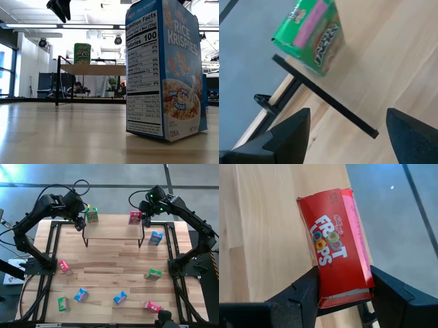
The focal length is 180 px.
Prompt: if the hand moves 6.7 centimetres straight ahead, does it still fall short of the green box near [308, 32]
Write 1 for yes and 0 for no.
Response: 1

Prompt: need to line the fingers up with the green box near [308, 32], which way, left or right?
Response: left

